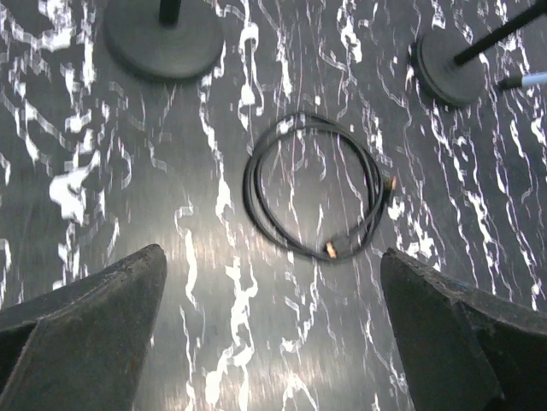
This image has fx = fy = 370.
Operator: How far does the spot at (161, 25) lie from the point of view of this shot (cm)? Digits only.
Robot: 34.3
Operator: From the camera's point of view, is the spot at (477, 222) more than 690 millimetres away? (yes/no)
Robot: no
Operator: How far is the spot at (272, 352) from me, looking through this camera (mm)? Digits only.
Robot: 324
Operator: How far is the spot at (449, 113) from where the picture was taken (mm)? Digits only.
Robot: 473
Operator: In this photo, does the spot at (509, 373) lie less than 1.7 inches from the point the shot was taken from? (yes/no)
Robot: no
